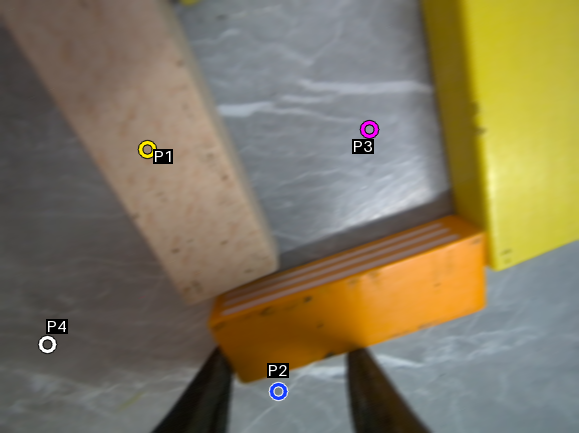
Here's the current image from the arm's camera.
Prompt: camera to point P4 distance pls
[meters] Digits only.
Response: 0.091

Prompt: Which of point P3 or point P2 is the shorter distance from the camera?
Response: point P3

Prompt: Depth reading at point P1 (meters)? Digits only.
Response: 0.057

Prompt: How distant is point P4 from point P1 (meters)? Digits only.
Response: 0.088

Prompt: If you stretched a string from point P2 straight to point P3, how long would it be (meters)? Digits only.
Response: 0.106

